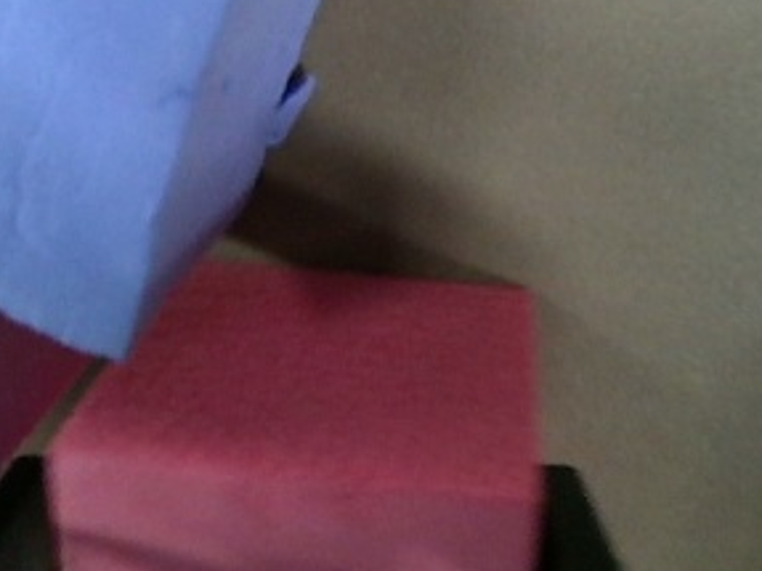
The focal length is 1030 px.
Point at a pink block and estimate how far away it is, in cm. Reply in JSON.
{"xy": [293, 492], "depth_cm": 12.5}
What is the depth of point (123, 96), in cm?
11.1
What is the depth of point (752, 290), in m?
0.170
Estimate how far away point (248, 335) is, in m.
0.153
